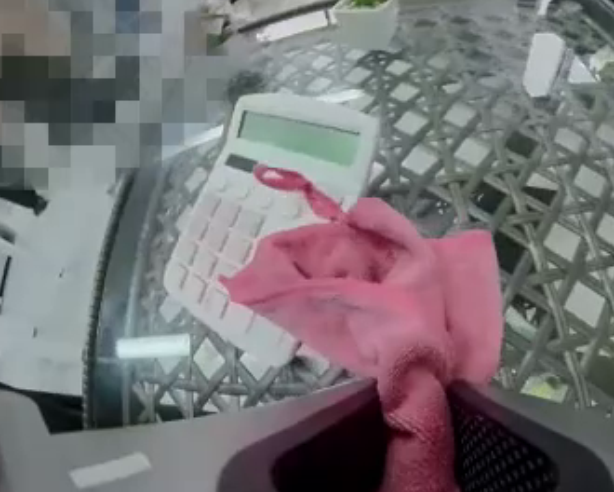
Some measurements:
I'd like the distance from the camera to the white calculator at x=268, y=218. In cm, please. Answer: 17.8
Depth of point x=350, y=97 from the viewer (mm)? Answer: 246
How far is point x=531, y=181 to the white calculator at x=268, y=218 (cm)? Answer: 17.9
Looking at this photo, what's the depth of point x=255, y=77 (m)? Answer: 0.323
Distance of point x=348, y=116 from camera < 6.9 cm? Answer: No.
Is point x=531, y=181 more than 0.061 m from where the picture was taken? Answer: Yes.
